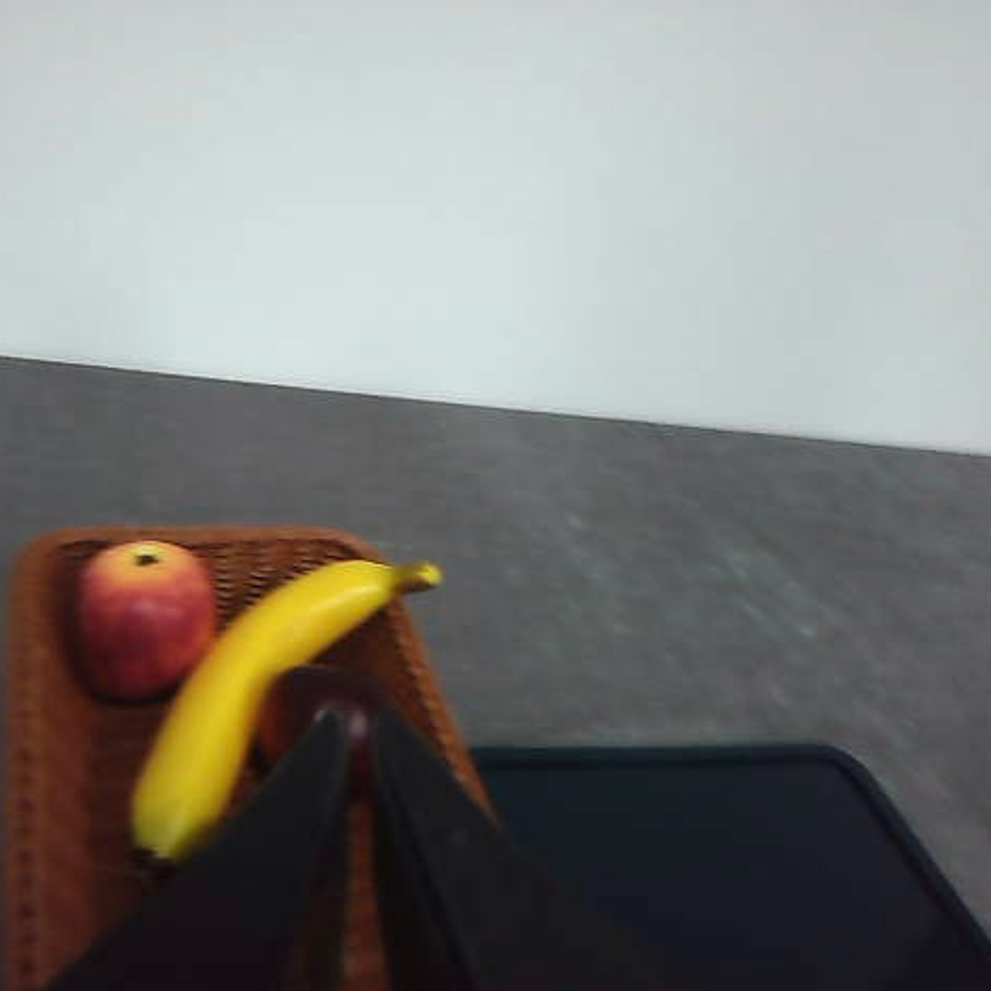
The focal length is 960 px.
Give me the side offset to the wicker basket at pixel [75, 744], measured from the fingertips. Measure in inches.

My estimate is 5.1 in left.

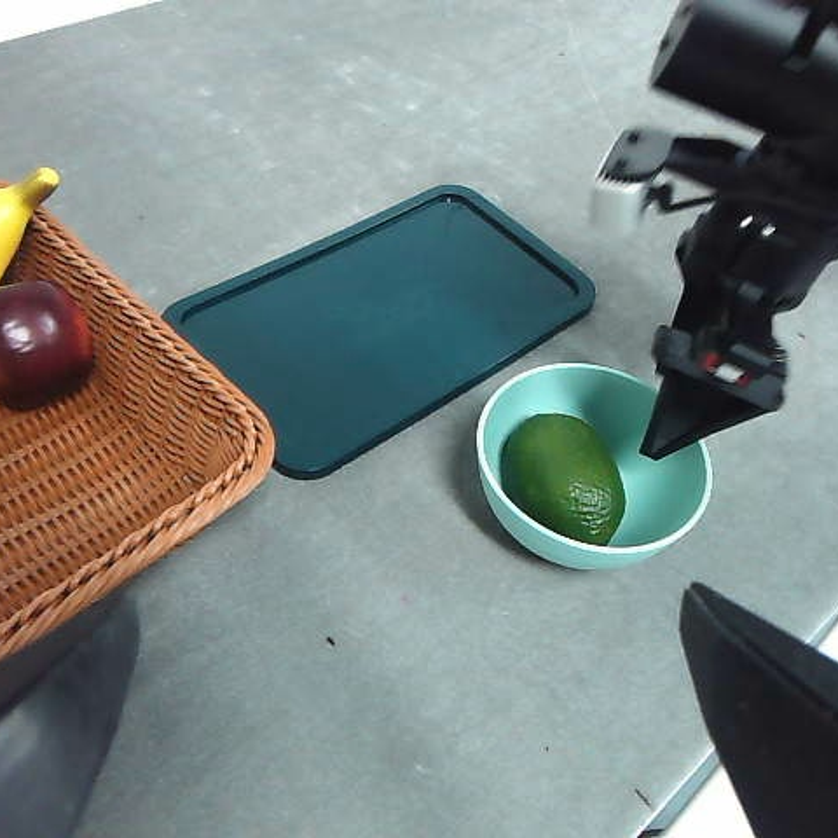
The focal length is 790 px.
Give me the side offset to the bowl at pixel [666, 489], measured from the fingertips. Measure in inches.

My estimate is 5.3 in right.

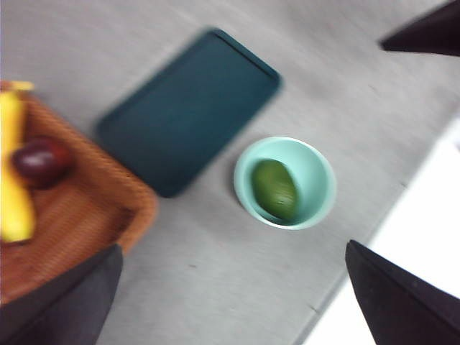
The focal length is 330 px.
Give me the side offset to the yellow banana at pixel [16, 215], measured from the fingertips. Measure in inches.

My estimate is 10.4 in left.

